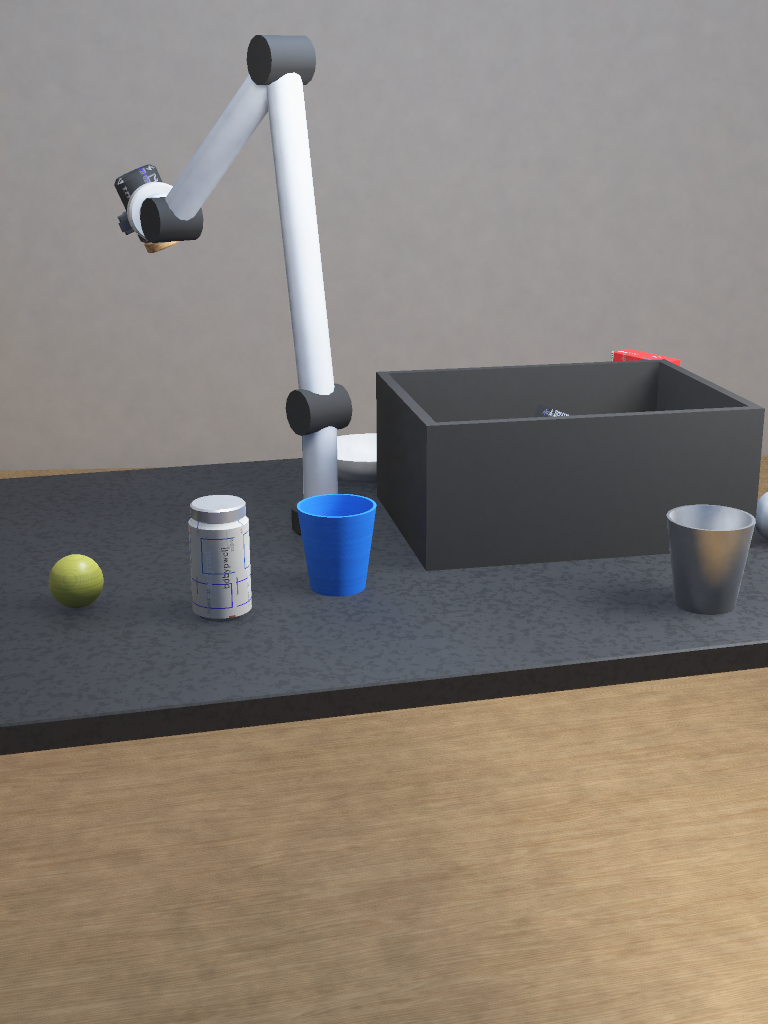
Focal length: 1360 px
1. Guess how far the jar located at x=220, y=558 is from the lens.
a) 0.71 meters
b) 1.38 meters
b
2. So how far is the cup located at x=337, y=541 from the jar located at x=220, y=558?
a) 0.13 meters
b) 0.06 meters
c) 0.09 meters
d) 0.20 meters
a
3. How far is it from pixel x=355, y=588 over to pixel x=554, y=62?
a) 3.41 meters
b) 5.74 meters
a
4. Camera-wise, the ball located at x=76, y=581 or pixel x=321, y=104, which is closer?
a) pixel x=321, y=104
b) the ball located at x=76, y=581
b
5. I need to know: is the cup located at x=337, y=541 nearer the camera than pixel x=607, y=113 is?
a) No
b) Yes
b
6. From where the camera is, is pixel x=355, y=588 the more distant one compared to pixel x=6, y=256?
a) No
b) Yes
a
7. Let me check the distance from pixel x=607, y=113 to the ball located at x=76, y=581.
a) 3.56 meters
b) 2.34 meters
c) 1.02 meters
d) 1.54 meters
a
